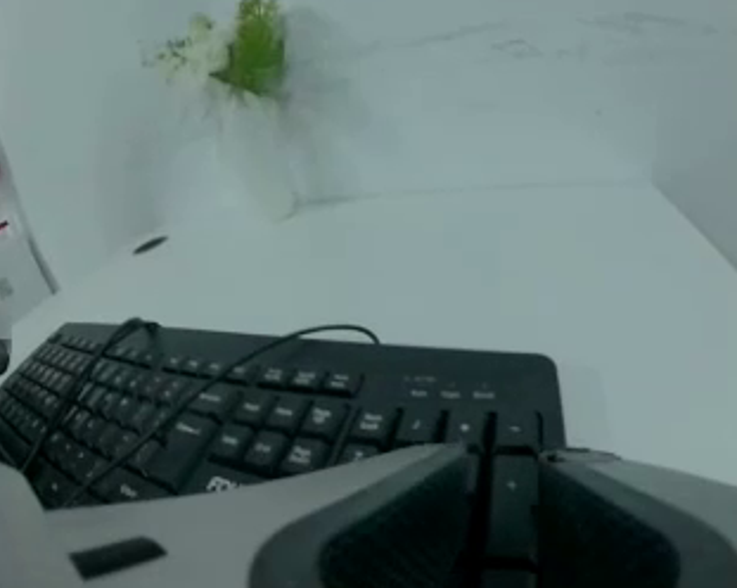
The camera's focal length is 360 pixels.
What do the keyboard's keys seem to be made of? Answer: Hard plastic
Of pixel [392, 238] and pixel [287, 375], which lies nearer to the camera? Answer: Pixel [287, 375].
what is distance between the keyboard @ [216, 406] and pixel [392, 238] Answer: Around 254 mm.
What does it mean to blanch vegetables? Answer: Boil briefly, then cool in ice water
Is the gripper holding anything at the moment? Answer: The gripper doesn't appear to be holding anything, though its fingers are right over the number pad end of the keyboard.
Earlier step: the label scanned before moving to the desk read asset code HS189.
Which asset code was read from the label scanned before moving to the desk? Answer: HS189
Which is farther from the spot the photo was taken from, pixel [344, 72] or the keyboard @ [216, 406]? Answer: Pixel [344, 72].
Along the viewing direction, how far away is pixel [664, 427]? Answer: Around 115 mm.
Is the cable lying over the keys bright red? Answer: No, the cable lying over the keys is black.
